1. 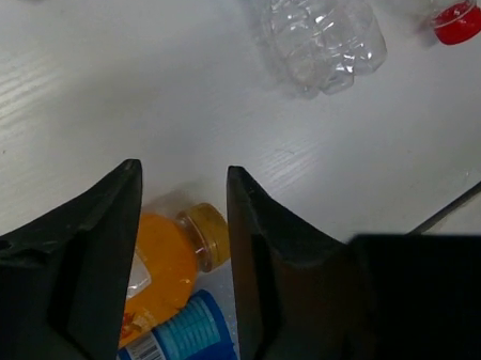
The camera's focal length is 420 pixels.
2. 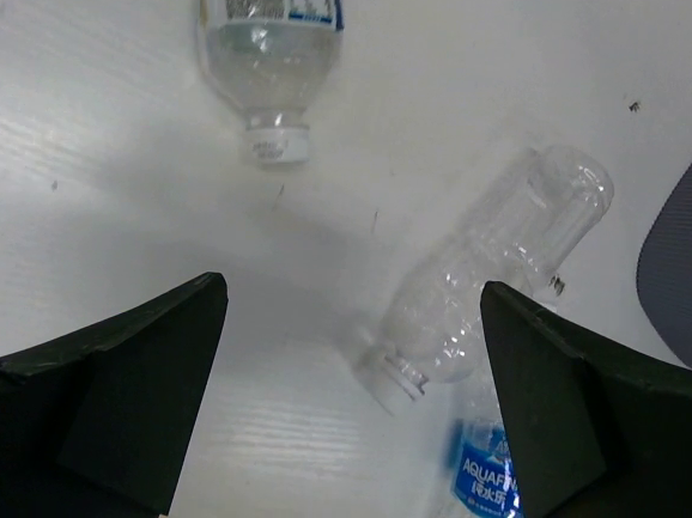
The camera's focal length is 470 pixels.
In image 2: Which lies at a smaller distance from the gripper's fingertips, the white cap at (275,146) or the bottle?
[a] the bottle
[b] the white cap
b
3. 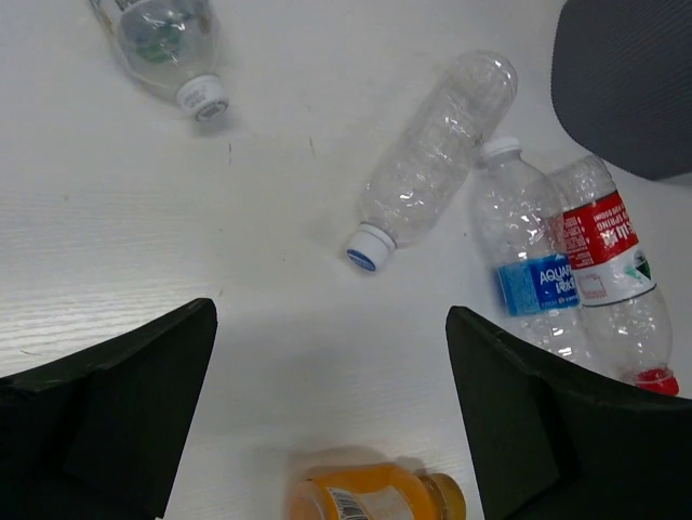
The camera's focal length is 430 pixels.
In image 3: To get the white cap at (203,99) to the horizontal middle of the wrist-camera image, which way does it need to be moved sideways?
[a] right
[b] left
a
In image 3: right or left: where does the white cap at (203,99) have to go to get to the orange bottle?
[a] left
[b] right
b
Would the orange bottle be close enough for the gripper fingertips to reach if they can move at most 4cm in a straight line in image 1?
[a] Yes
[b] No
b
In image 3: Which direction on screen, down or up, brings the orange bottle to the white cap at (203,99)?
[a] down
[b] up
b
